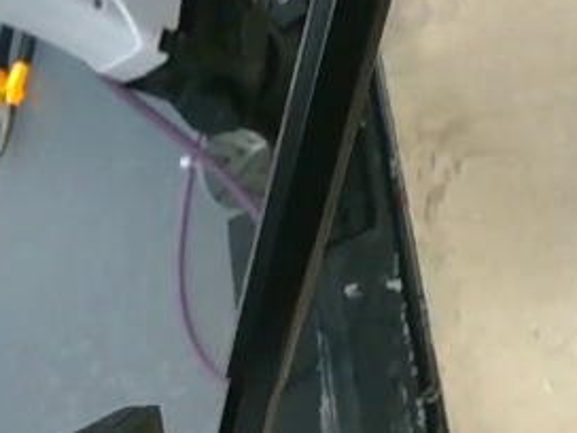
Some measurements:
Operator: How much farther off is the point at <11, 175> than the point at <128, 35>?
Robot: roughly 15 in
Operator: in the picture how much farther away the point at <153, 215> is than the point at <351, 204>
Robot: roughly 5 in
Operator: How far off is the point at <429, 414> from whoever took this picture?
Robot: roughly 20 in
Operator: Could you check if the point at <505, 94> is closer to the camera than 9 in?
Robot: no
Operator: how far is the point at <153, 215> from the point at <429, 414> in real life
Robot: roughly 11 in
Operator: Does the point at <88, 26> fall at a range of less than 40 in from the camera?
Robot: yes
